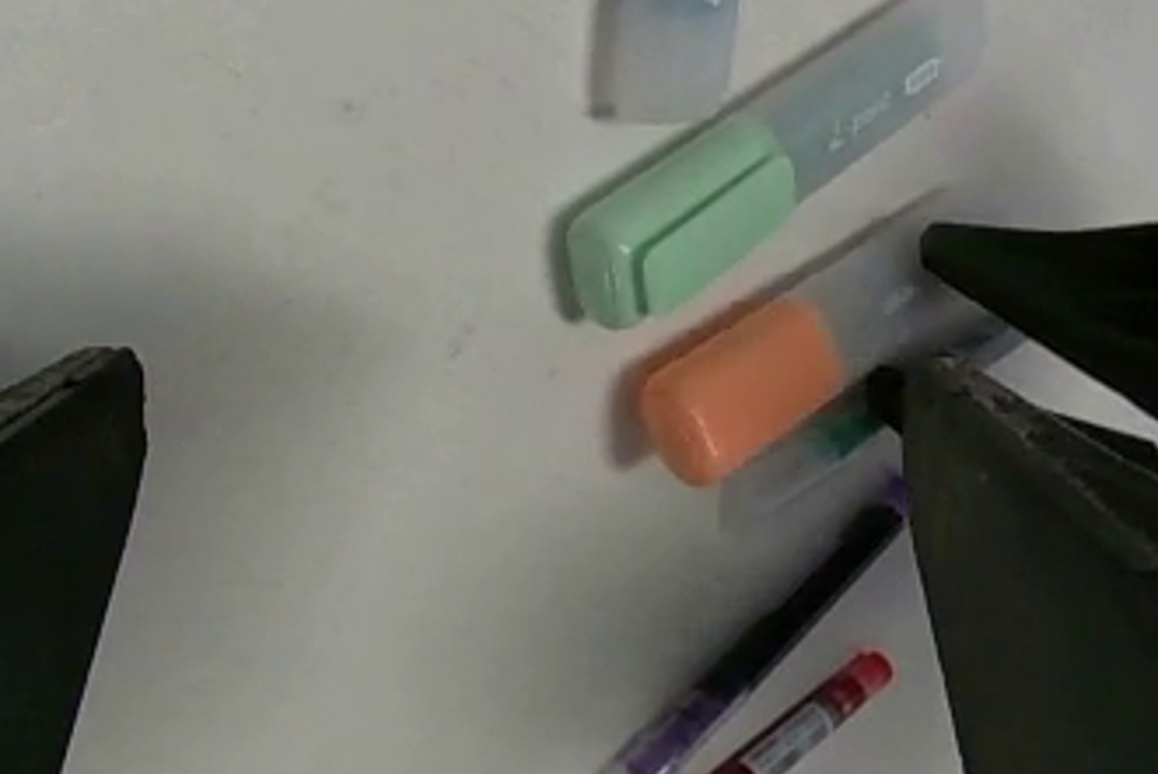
The green marker near [648, 243] is at a depth of 23.6cm.
A grasp on the green marker near [648, 243] requires a jaw opening of about 2.2cm.
